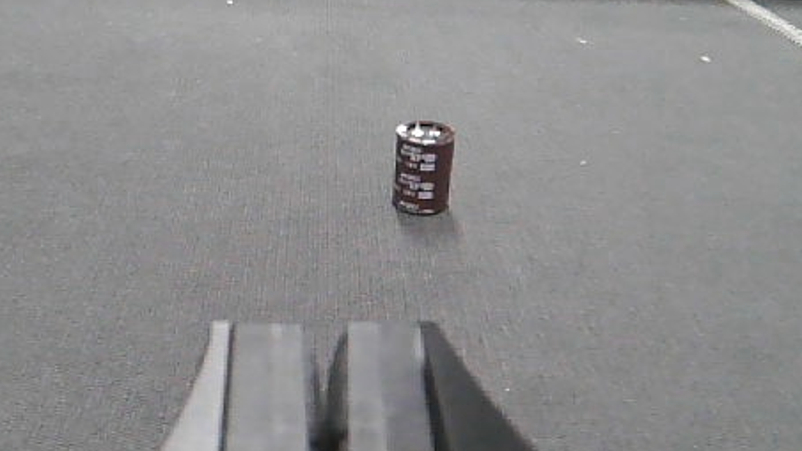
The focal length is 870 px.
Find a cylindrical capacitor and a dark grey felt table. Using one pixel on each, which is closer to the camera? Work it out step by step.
Cylindrical capacitor: pixel (421, 167), depth ≈ 44.4 cm
Dark grey felt table: pixel (25, 142), depth ≈ 50.4 cm
Depths: 44.4 < 50.4
Closer: cylindrical capacitor
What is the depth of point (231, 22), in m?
0.720
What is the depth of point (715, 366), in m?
0.355
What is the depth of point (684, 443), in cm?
31.4
